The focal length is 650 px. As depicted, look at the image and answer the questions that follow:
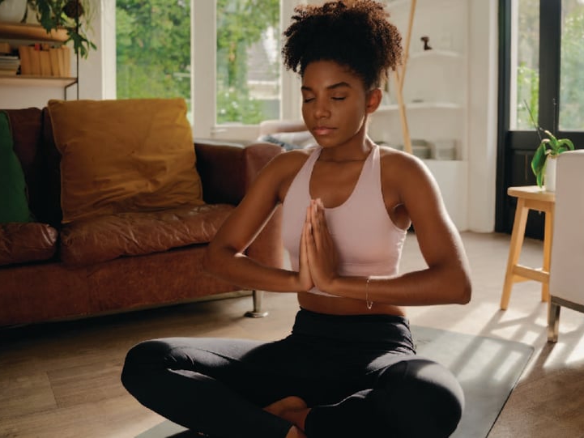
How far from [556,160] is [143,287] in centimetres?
171

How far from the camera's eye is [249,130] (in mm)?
5505

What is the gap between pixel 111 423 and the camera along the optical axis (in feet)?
5.57

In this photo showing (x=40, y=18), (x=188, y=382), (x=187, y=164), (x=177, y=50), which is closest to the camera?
(x=188, y=382)

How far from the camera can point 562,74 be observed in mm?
4258

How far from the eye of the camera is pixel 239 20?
5403 mm

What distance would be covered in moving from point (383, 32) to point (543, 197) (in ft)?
4.94

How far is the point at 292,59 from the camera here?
1.41 m

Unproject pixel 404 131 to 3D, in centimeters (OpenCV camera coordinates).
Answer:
(82, -64, 466)

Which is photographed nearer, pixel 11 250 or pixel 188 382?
pixel 188 382

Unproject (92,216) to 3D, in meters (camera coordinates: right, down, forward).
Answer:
(-0.80, -0.01, 2.65)

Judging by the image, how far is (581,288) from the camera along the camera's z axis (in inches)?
87.9

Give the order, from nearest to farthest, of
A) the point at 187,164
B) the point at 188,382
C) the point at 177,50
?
1. the point at 188,382
2. the point at 187,164
3. the point at 177,50

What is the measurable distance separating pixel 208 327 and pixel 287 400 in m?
1.34

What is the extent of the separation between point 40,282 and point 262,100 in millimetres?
3614

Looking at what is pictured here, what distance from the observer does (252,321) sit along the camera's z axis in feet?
8.52

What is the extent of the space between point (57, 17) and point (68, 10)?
134 mm

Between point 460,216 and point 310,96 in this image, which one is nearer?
point 310,96

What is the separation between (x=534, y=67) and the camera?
447 cm

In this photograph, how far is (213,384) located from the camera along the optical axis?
1.18m

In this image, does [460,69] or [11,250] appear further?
[460,69]

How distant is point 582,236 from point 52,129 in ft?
7.31

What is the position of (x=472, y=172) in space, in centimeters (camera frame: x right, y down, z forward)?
(138, -36, 487)
